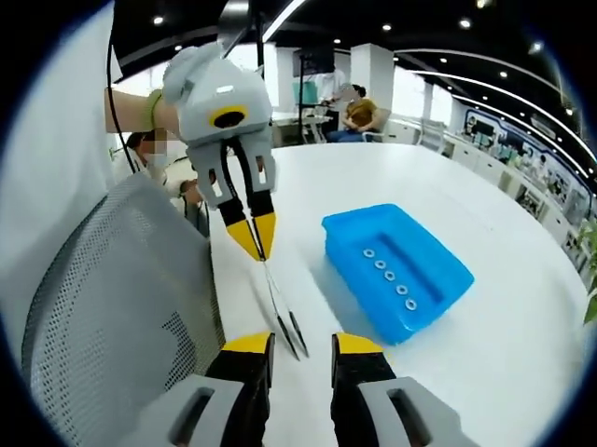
Prompt: Say which is nearer to the lens: the surface at (x=250, y=95) or the surface at (x=350, y=121). Reply in plain English.
Response: the surface at (x=250, y=95)

Prompt: Tell me which of the surface at (x=404, y=278) and the surface at (x=165, y=343) sits nearer to the lens. Reply in plain English.
Response: The surface at (x=165, y=343), I think.

Prompt: Which has the lower depth value, the surface at (x=279, y=398) or the surface at (x=399, y=183)? Reply in plain English.
Response: Going with the surface at (x=279, y=398).

Prompt: Looking at this photo, what's the depth of the surface at (x=135, y=280)? Reply in plain English.
Response: About 16.0 cm from the camera.

Prompt: Not the pixel distance, the real one: how far is the surface at (x=165, y=343) from the surface at (x=399, y=183)? Reply in plain English.
Response: approx 56.4 cm

